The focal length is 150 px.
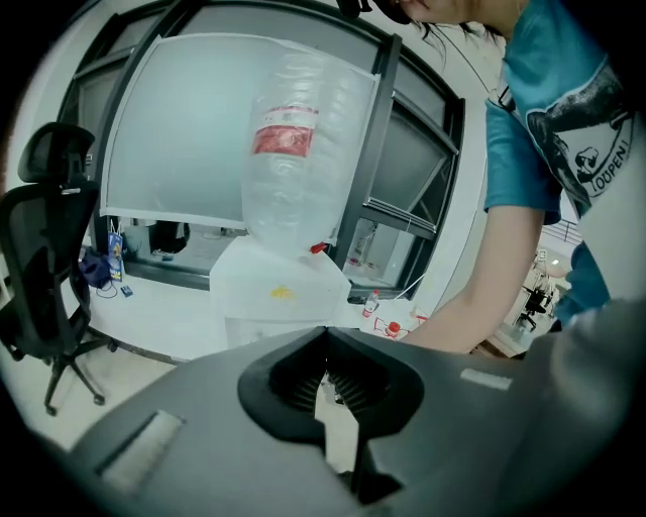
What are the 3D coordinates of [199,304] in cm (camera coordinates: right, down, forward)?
(-68.8, 26.6, 67.9)

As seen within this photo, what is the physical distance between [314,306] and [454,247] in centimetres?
131.0

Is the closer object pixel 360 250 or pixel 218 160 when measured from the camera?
pixel 218 160

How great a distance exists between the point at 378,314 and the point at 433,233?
86.8 cm

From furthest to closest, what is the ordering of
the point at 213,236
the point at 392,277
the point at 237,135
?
1. the point at 392,277
2. the point at 213,236
3. the point at 237,135

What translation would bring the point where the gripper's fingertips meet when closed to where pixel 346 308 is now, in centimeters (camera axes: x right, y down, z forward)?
(15.0, 31.8, 93.2)

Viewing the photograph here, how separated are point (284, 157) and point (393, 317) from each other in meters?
1.176

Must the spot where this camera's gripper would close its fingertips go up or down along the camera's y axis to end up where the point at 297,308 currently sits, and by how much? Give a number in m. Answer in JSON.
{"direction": "down", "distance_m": 0.059}

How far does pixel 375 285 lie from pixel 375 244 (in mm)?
419

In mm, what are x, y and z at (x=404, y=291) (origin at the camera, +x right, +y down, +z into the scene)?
(794, 349, 1395)

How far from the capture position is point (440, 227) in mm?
1141

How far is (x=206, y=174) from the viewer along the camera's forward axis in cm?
63.4

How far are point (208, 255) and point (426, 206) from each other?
186.8cm

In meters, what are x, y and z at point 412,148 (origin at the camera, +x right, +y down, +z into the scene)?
(0.699, -0.856, 0.964)

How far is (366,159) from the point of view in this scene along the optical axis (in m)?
0.775

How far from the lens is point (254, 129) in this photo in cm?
25.0

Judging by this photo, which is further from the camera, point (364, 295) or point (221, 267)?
point (364, 295)

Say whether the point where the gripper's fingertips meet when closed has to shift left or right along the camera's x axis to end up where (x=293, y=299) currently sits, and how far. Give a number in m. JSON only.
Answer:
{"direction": "left", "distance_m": 0.072}

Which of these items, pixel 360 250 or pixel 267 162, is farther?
pixel 360 250

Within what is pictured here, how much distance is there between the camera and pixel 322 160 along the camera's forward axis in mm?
259

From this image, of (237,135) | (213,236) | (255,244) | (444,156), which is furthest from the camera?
(444,156)

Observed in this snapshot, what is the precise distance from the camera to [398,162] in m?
0.993

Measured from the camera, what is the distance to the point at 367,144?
747mm

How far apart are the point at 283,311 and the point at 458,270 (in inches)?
52.60

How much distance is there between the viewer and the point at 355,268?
1583 mm

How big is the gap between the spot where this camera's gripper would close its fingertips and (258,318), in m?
0.247

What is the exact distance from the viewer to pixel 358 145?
0.309 metres
